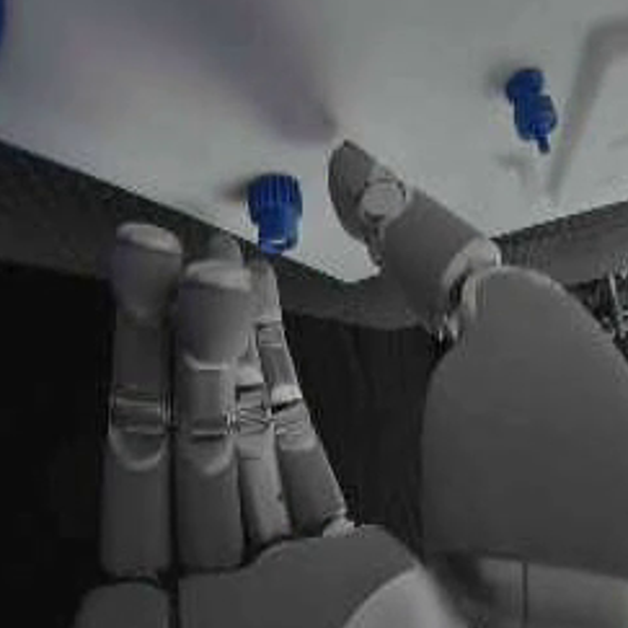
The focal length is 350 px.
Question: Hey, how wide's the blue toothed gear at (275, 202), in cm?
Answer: About 1.9 cm, judging by the image.

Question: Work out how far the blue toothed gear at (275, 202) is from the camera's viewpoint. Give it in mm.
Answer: I'd say 123 mm.

